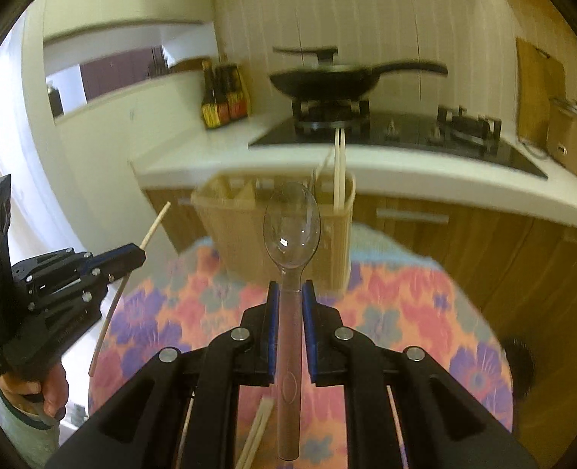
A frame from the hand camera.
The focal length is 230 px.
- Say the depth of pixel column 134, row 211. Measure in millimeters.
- 571 millimeters from the camera.
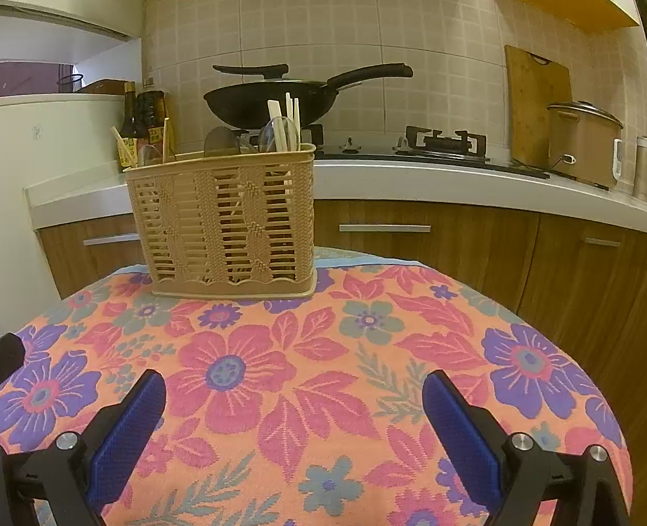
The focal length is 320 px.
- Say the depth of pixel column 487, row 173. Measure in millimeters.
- 450 millimeters from the camera.
